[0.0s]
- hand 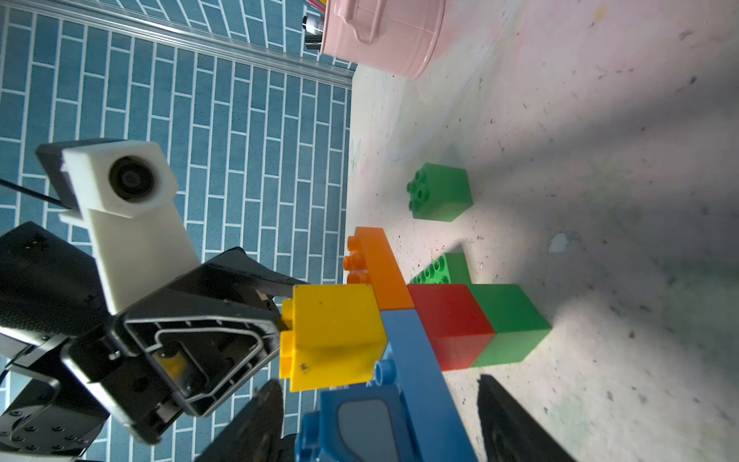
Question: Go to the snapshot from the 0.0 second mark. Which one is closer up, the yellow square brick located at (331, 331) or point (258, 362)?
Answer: the yellow square brick located at (331, 331)

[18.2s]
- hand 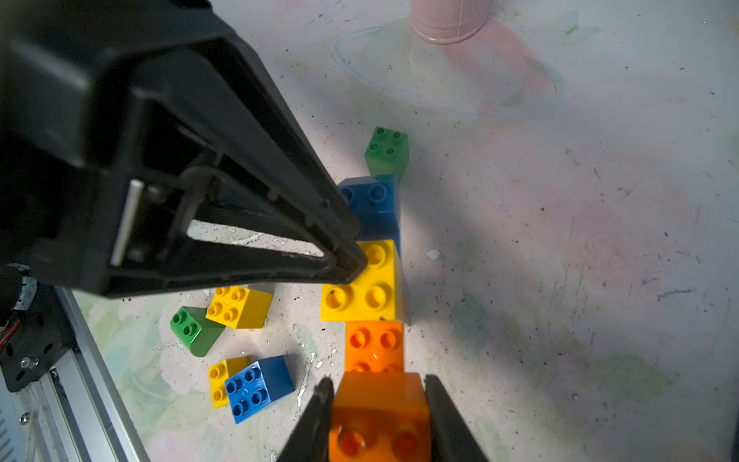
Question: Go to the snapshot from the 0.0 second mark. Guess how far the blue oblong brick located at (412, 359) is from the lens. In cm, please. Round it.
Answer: approximately 10 centimetres

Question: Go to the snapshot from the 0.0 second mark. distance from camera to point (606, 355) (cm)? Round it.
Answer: approximately 12 centimetres

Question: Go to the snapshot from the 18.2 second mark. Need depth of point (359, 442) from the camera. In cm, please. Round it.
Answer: approximately 7 centimetres

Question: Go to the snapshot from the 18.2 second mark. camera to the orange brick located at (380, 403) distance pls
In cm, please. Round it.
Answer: approximately 8 centimetres

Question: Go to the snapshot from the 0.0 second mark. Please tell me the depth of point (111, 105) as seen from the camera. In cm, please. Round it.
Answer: approximately 60 centimetres

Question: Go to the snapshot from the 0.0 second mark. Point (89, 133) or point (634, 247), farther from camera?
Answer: point (89, 133)

